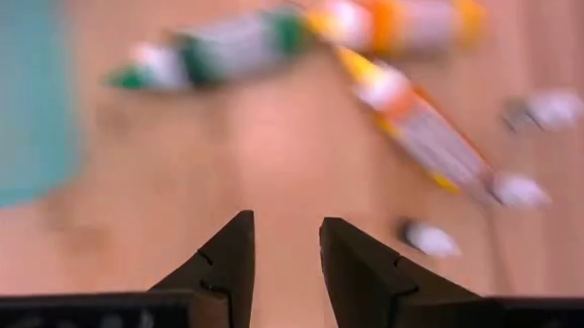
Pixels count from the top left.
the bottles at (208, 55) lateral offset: Left 0.04 metres
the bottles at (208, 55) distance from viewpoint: 0.19 metres
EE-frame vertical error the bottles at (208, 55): Up 0.05 metres
